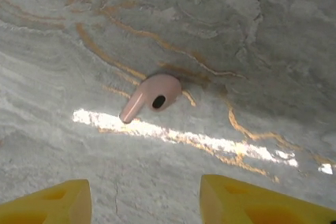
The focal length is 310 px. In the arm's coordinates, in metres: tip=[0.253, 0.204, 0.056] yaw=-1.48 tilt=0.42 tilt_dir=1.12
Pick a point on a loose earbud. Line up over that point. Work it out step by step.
Loose earbud: at (151, 95)
Going straight down, the gripper lands at: (179, 135)
Gap right in the image ≈ -0.008 m
Gap up in the image ≈ 0.021 m
Image right, in the arm's axes = (cos(yaw), sin(yaw)) = (cos(-1.48), sin(-1.48)) = (0.091, -0.996)
Image up, in the arm's axes = (-sin(yaw), cos(yaw)) = (0.996, 0.091)
Move = gap right · image right + gap up · image up = -0.008 · (0.091, -0.996) + 0.021 · (0.996, 0.091) = (0.020, 0.010) m
Target = tip + move = (0.253, 0.204) + (0.020, 0.010) = (0.273, 0.214) m
Distance to move = √(0.020² + 0.010²) = 0.022 m
Lined up before the move (within 0.02 m)? 0.022 ≥ 0.02, so no
